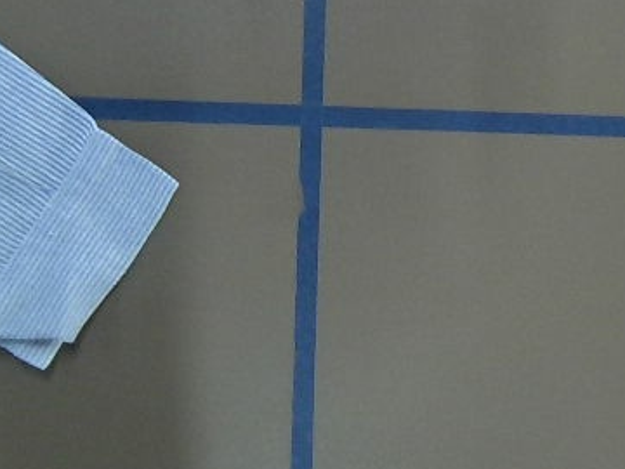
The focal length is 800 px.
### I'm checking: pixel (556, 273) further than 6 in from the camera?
yes

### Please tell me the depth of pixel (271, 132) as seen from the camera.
From the viewpoint of this photo, pixel (271, 132) is 14.5 in away.

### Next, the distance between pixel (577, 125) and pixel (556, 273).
The distance separating pixel (577, 125) and pixel (556, 273) is roughly 2.8 in.

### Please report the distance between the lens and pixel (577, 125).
Measured from the camera, pixel (577, 125) is 14.5 in away.

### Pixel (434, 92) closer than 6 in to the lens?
no

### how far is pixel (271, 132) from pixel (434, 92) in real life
The Euclidean distance from pixel (434, 92) to pixel (271, 132) measures 3.1 in.

